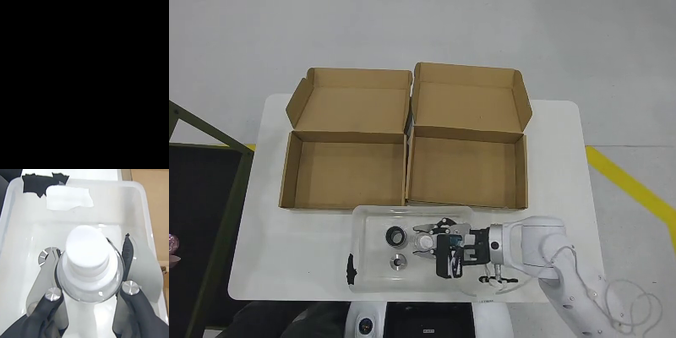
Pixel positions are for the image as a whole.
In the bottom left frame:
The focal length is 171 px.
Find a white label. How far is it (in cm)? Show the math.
Position in the image: (70, 198)
Edges: (46, 198), (91, 198)
Span in the image = 91 - 46 = 45 px
True span ≈ 7.2 cm
Distance = focal length × true span / span in the image = 171 × 7.2 / 45 = 27.4 cm
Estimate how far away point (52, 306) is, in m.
0.083
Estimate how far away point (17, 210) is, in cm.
25.7
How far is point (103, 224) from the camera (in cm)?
33.3
